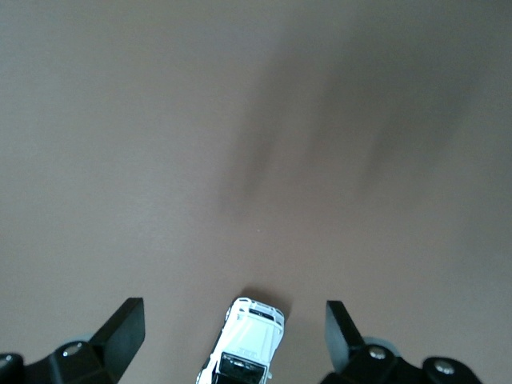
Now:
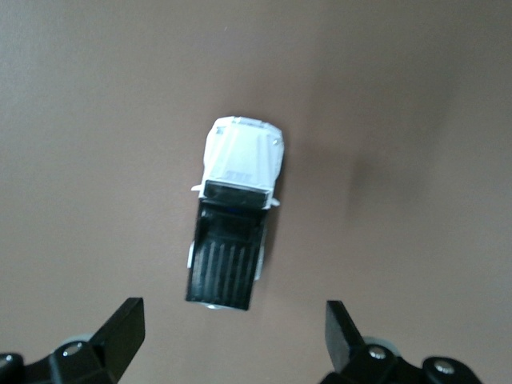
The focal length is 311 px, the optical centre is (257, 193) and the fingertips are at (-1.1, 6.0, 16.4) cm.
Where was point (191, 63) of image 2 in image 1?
[226, 250]
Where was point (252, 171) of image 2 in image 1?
[257, 350]
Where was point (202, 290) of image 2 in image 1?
out of view
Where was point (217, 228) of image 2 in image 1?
out of view
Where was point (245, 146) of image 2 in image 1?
[255, 333]
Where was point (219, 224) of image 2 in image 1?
out of view
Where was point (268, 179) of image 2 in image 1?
[268, 357]
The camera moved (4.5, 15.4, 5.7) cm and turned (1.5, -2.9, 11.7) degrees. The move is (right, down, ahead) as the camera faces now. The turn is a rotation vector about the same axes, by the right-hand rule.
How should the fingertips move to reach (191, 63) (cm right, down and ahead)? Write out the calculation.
Same point in image 1: (226, 250)
Lens distortion: small
With the camera's turn undone = (226, 250) rotated by (-1.5, 2.9, -11.7) degrees = (255, 262)
Parallax in y = 262 − 63 = 199 px
Pixels from centre = 262 − 193 = 69 px
Depth = (focal length × move down − pixels from centre × move ahead) ÷ parallax = (311 × 15.4 − 69 × 5.7) ÷ 199 = (4789.4 − 393.3) ÷ 199 = 4396.1 ÷ 199 = 22.1 cm
Right of the camera = (x − centre x) × depth ÷ focal length = (191 − 257) × 22.1 ÷ 311 = -4.7 cm
Down from the camera = (y − centre y) × depth ÷ focal length = (63 − 193) × 22.1 ÷ 311 = -9.2 cm
From the fingertips = (right, down, depth) − fingertips = (-4.7, -9.2, 22.1) − (-1.1, 6.0, 16.4) = (-3.6, -15.2, 5.7) cm
Is that point where the fingertips would close? no
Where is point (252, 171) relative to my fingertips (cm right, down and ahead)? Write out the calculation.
Same point in image 1: (257, 350)
Lens distortion: small
With the camera's turn undone = (257, 350) rotated by (-1.5, 2.9, -11.7) degrees = (306, 356)
Parallax in y = 356 − 171 = 185 px
Pixels from centre = 356 − 193 = 163 px
Depth = (focal length × move down − pixels from centre × move ahead) ÷ parallax = (311 × 15.4 − 163 × 5.7) ÷ 185 = (4789.4 − 929.1) ÷ 185 = 3860.3 ÷ 185 = 20.9 cm
Right of the camera = (x − centre x) × depth ÷ focal length = (252 − 257) × 20.9 ÷ 311 = -0.3 cm
Down from the camera = (y − centre y) × depth ÷ focal length = (171 − 193) × 20.9 ÷ 311 = -1.5 cm
From the fingertips = (right, down, depth) − fingertips = (-0.3, -1.5, 20.9) − (-1.1, 6.0, 16.4) = (0.8, -7.5, 4.5) cm
Is that point where the fingertips would close? no
